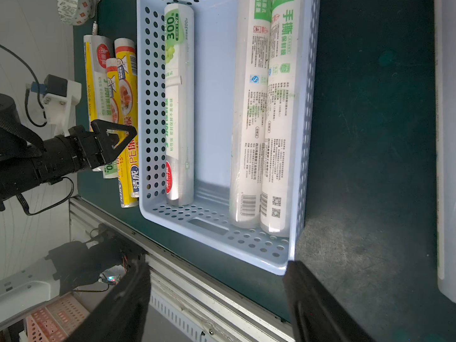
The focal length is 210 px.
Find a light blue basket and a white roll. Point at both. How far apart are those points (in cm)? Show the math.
Light blue basket: pixel (201, 221), depth ≈ 32.1 cm
White roll: pixel (178, 13), depth ≈ 32.7 cm
Offset in the image plane ≈ 29.9 cm
Depth offset = 32.7 − 32.1 = 0.6 cm
Distance = √(offset in the image plane² + depth offset²) = √(29.9² + 0.6²) = 29.9 cm
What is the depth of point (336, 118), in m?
0.258
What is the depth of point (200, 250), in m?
0.398
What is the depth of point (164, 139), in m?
0.383
